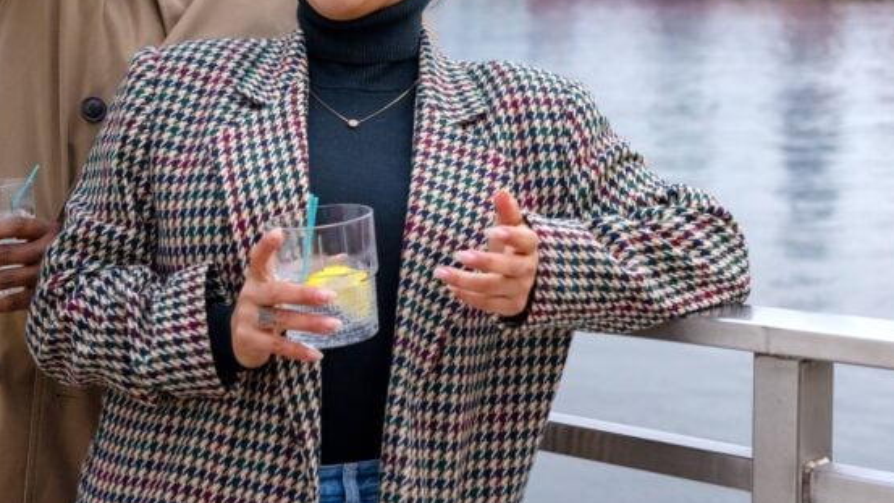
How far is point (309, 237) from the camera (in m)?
1.400
